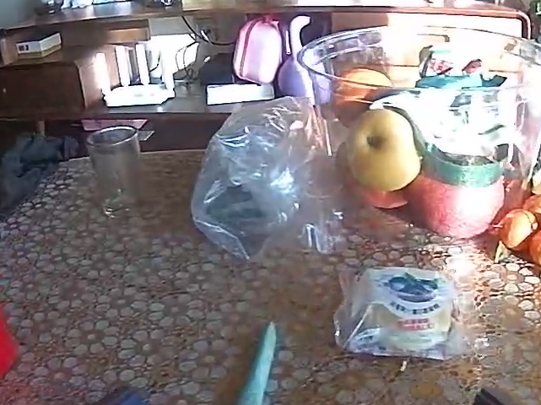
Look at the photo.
> Would shifting the pen @ (258,373) to the left, in the camera's view, reduce its clearance from the wrapped packet @ (403,314)?
a. no
b. yes
a.
> If the wrapped packet @ (403,314) were knocked directly away from the pen @ (258,373), would it slide toward the right or left edge of the picture?
a. left
b. right
b.
